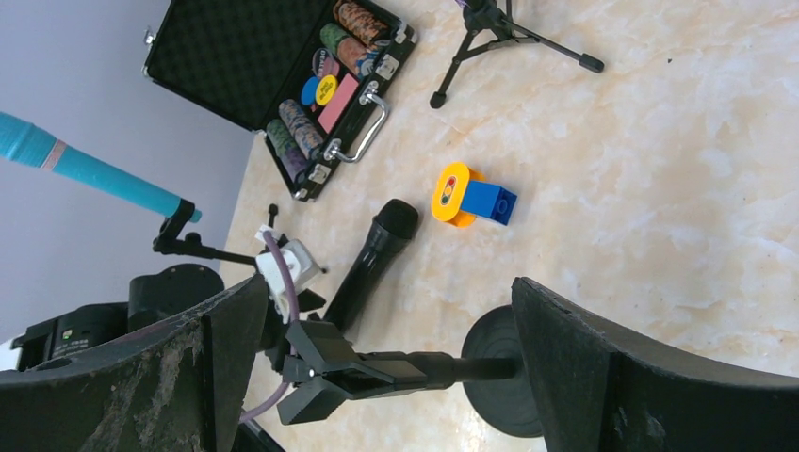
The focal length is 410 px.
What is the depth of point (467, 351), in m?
0.384
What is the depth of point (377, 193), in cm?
54.7
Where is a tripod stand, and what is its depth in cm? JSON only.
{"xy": [481, 21], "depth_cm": 39.9}
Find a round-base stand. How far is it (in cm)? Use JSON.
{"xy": [500, 397], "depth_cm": 35.1}
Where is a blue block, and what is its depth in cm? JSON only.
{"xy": [489, 201], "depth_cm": 37.9}
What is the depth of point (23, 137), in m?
0.412
